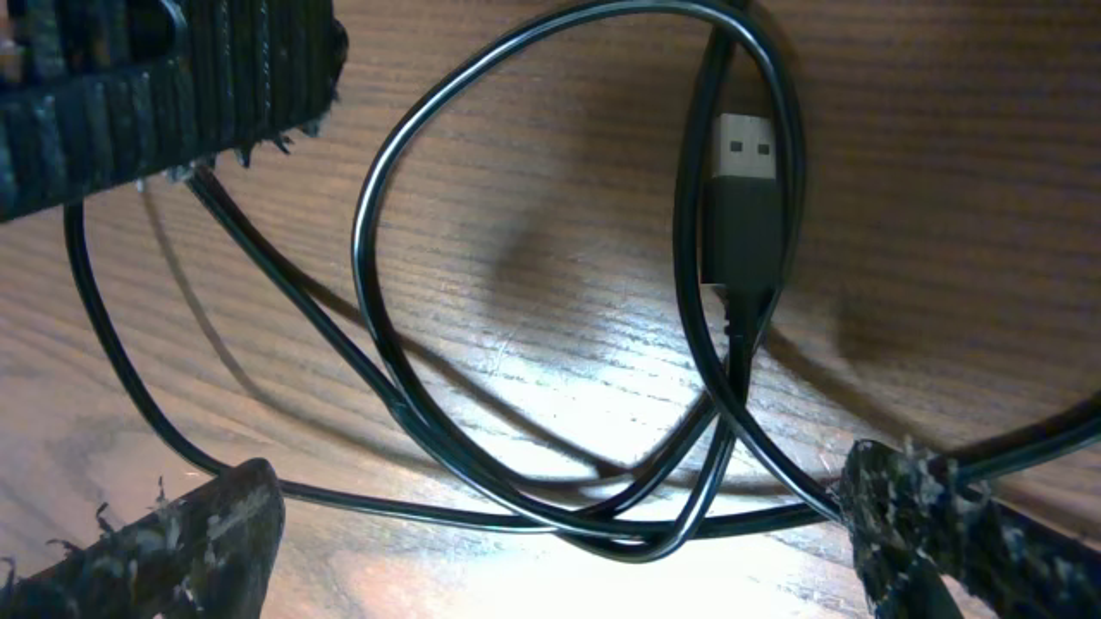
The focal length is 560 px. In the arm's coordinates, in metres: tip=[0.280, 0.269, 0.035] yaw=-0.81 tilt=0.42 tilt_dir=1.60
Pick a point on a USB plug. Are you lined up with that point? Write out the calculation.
USB plug: pixel (744, 179)
Spot straight below the gripper: (604, 423)
Error right in the picture ≈ 0.029 m
Error up in the picture ≈ 0.057 m
Picture right, in the arm's axes = (cos(yaw), sin(yaw)) = (cos(-0.81), sin(-0.81)) = (0.689, -0.724)
Picture up, in the arm's axes = (-sin(yaw), cos(yaw)) = (0.724, 0.689)
Move = error right × picture right + error up × picture up = 0.029 × (0.689, -0.724) + 0.057 × (0.724, 0.689) = (0.061, 0.018) m
Goal = tip + move = (0.280, 0.269) + (0.061, 0.018) = (0.341, 0.287) m
Distance to move = √(0.061² + 0.018²) = 0.064 m
Lined up (within 0.02 m)? 0.064 ≥ 0.02, so no
